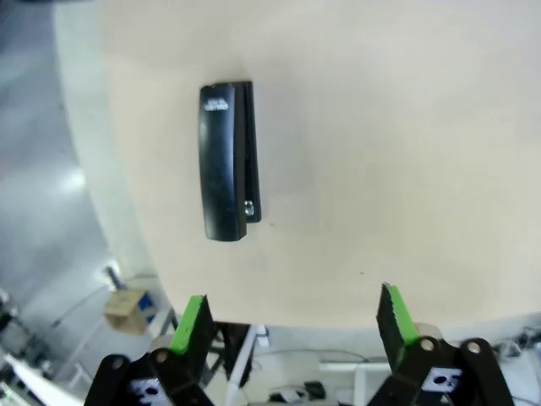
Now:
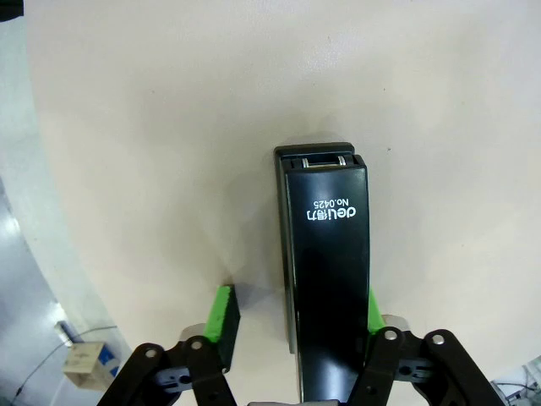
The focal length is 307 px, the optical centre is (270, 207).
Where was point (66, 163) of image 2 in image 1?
[138, 142]
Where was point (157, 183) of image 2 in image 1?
[193, 153]
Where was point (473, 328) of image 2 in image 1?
[442, 284]
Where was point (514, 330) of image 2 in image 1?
[492, 297]
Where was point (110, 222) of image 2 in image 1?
[165, 178]
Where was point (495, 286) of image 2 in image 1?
[454, 245]
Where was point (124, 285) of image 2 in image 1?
[171, 222]
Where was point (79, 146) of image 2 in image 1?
[147, 132]
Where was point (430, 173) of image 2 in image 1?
[368, 145]
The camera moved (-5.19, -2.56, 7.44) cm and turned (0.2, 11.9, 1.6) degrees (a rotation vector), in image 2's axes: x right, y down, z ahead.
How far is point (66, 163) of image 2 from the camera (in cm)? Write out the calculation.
Match in image 1: (138, 142)
Lens distortion: too large to triangulate
Estimated depth ≈ 11.9 cm
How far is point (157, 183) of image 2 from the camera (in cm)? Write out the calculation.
Match in image 1: (193, 153)
Lens distortion: too large to triangulate
Estimated depth ≈ 12.6 cm
